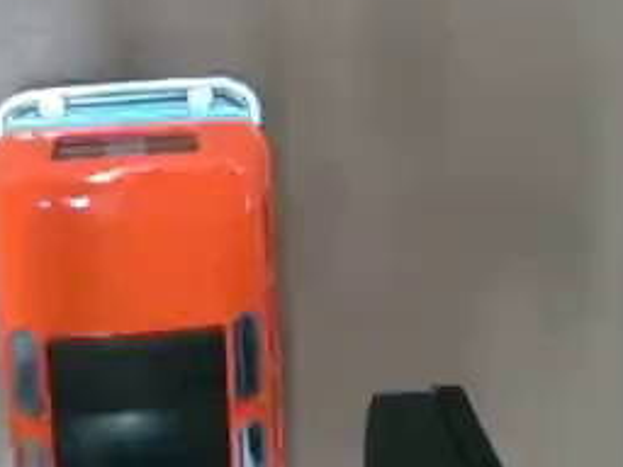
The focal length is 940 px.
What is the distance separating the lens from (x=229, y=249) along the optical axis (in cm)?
13.9

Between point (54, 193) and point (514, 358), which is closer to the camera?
point (54, 193)

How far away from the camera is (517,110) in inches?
7.67

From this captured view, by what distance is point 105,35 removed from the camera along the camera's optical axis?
0.582 feet

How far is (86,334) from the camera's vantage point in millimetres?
138

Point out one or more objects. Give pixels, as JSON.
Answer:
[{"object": "orange-and-blue bus", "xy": [142, 366]}]

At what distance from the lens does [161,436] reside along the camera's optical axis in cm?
14.4

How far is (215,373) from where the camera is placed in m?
0.143

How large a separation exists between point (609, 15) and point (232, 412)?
11.2 centimetres

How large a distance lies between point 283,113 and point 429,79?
0.100 feet

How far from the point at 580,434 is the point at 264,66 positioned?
4.16 inches

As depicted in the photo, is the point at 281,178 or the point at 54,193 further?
the point at 281,178

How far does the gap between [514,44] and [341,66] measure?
0.117 ft

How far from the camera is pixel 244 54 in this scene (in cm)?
18.3

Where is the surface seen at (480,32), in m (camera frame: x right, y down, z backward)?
(0.034, -0.041, -0.189)

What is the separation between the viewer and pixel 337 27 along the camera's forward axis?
0.185 meters

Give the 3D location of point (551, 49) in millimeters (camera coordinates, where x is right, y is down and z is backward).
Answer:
(49, -38, -193)
